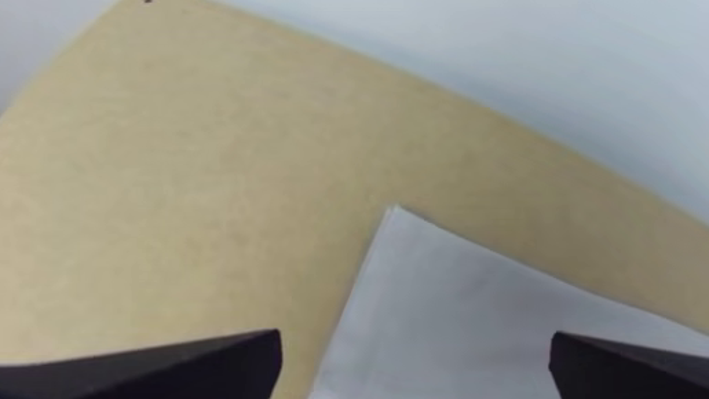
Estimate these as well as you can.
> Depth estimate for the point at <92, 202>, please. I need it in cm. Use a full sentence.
The depth of the point at <92, 202> is 23.5 centimetres.
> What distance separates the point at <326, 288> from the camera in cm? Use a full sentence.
The depth at the point at <326, 288> is 24.9 centimetres.
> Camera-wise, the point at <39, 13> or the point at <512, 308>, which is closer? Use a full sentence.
The point at <39, 13> and the point at <512, 308> differ in depth, and the closer of them is the point at <512, 308>.
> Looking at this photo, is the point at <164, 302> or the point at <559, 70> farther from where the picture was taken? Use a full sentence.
Seen from the camera, of the point at <164, 302> and the point at <559, 70> the further one is the point at <559, 70>.
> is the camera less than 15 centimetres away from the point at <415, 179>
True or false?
false
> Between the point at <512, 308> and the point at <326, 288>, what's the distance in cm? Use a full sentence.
Measured point to point, the point at <512, 308> and the point at <326, 288> are 11.5 centimetres apart.
